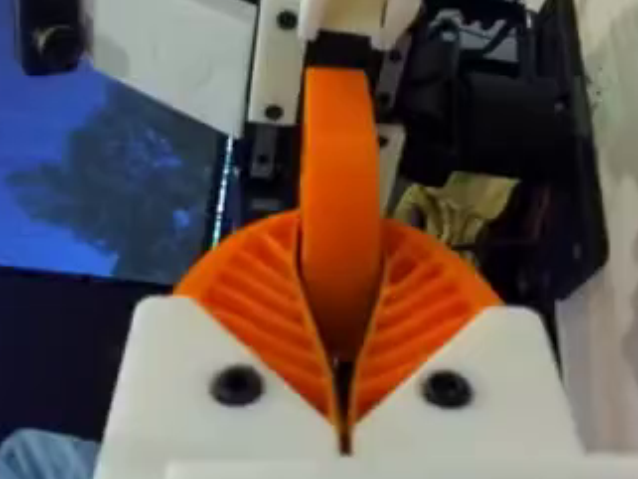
Q1. Please report the distance between the lens and point column 611, row 72.
A1. Approximately 40.0 cm

Q2. distance from point column 112, row 106 to point column 436, row 382?
A2. Approximately 247.8 cm

Q3. Which one is more in the foreground, point column 436, row 382 or point column 150, row 221?
A3. Point column 436, row 382

Q4. what is distance between point column 169, row 46 and point column 60, row 386
A4. Approximately 164.5 cm

Q5. what is distance of point column 148, row 42 to the camera
A5. Approximately 31.7 cm

Q6. How far from the camera would you say point column 112, row 106 is?
A6. Approximately 244.4 cm

Q7. Point column 60, row 386 or point column 169, row 46, which one's closer?
A7. Point column 169, row 46

